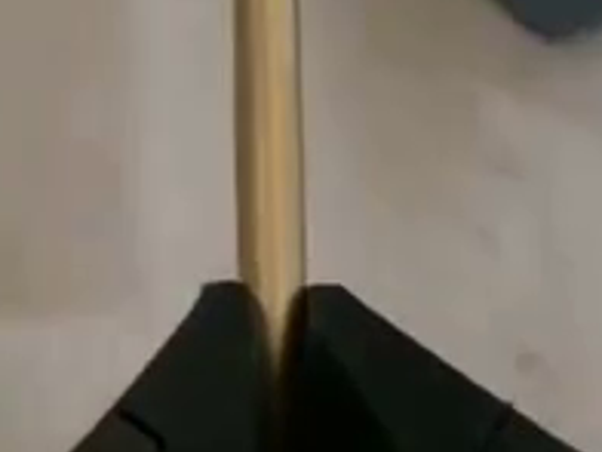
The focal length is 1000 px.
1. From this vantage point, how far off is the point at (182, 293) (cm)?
about 22.0 cm
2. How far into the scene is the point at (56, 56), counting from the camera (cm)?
about 21.4 cm
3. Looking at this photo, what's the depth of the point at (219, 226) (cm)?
about 22.7 cm
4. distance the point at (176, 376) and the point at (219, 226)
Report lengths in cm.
about 14.6 cm
